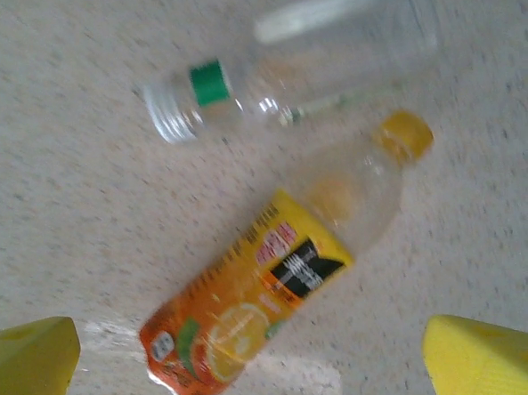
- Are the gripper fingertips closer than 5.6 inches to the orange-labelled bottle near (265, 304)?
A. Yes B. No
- A
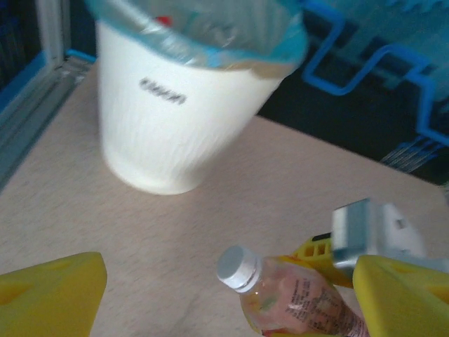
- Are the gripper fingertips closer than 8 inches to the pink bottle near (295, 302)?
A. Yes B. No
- A
